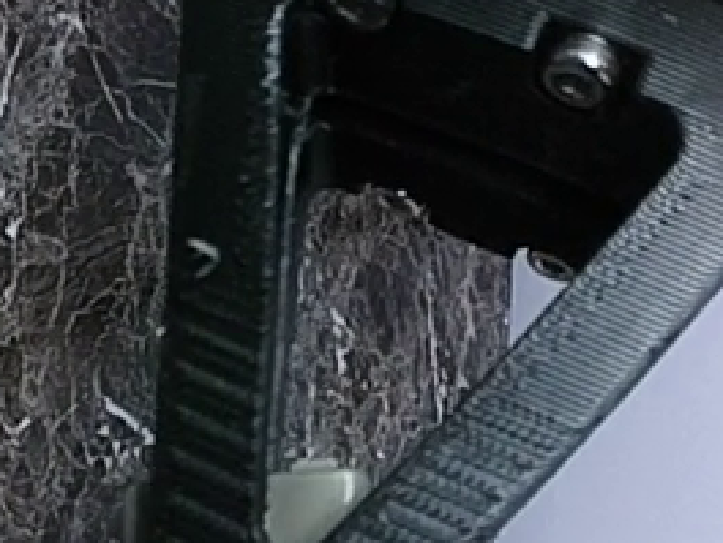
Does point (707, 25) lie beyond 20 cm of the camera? no
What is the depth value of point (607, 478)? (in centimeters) 75.0 cm.
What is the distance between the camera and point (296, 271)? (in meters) Looks like 0.089 m.
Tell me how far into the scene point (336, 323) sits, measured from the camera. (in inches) The depth is 24.9 in.
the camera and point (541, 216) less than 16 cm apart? yes
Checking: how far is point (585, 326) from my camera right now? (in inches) 2.9 in.
